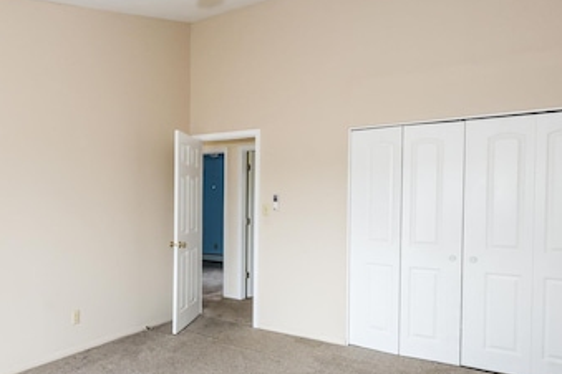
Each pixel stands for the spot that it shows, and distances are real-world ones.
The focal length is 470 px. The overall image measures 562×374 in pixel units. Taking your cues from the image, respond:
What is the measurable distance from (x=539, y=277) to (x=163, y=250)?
3.07 metres

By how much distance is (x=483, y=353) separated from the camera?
11.8 ft

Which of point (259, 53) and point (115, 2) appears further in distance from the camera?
point (259, 53)

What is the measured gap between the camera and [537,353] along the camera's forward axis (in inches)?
136

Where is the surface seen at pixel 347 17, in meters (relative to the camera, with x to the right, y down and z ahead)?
(0.51, -1.40, 4.08)

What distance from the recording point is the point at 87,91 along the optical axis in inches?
145

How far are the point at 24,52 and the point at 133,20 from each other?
1.21 metres

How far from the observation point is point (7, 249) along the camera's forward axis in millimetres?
3049

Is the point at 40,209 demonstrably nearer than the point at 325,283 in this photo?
Yes

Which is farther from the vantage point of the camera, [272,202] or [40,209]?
[272,202]

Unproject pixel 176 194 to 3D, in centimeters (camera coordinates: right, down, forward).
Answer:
(-96, 7, 414)

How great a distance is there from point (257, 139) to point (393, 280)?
1.74m

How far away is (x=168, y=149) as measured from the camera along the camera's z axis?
180 inches

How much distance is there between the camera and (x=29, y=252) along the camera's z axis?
3193 mm

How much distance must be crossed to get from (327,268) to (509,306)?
1.34 meters

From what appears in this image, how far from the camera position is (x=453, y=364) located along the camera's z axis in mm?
3681

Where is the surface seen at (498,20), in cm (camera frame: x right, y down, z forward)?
(146, -114, 358)

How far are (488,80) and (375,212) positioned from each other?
1.23 metres

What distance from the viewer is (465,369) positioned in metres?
3.60

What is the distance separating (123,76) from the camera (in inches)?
160

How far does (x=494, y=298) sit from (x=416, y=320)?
22.5 inches
